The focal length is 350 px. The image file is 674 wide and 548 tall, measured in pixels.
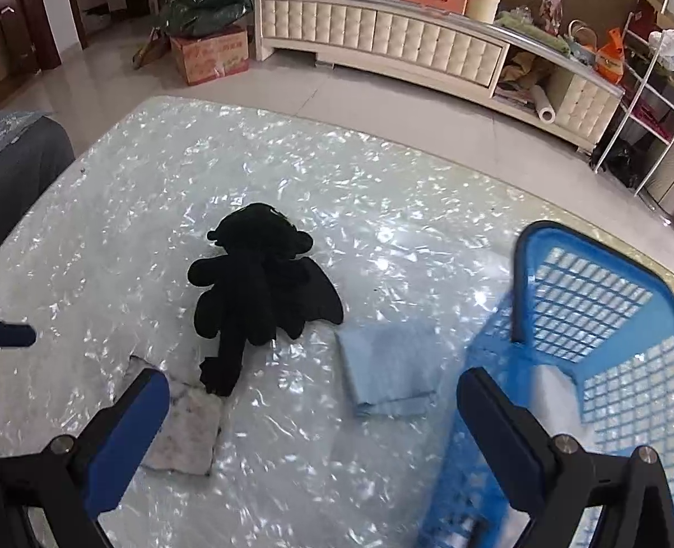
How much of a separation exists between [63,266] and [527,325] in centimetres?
40.3

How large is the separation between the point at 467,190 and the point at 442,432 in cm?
27.5

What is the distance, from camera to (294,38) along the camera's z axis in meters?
1.308

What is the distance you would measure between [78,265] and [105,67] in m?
2.162

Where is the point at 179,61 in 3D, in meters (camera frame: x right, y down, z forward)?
(-0.702, -0.973, 1.224)

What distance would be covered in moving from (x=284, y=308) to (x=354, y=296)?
0.065 meters

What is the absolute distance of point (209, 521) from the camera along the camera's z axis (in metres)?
0.182

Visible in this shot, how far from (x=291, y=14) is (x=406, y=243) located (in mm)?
1439

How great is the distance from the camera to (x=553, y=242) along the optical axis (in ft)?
0.601

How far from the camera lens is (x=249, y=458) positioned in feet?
0.697

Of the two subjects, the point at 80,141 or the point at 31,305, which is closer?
the point at 31,305

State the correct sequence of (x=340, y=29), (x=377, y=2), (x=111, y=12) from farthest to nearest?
(x=111, y=12), (x=340, y=29), (x=377, y=2)

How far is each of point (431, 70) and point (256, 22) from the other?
2.728ft

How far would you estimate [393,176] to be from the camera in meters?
0.381

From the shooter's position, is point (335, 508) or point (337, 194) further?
point (337, 194)

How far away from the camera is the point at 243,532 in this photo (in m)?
0.181

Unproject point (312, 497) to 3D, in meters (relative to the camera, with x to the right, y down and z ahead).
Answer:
(-0.014, 0.155, 0.202)

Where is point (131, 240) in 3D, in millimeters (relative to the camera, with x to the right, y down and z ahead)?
(-208, -34, 304)

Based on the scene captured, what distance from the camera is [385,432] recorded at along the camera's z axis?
0.232 metres

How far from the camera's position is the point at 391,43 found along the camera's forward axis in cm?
121.3

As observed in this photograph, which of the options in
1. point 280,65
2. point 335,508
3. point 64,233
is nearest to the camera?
point 335,508

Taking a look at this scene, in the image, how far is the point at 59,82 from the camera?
1457mm
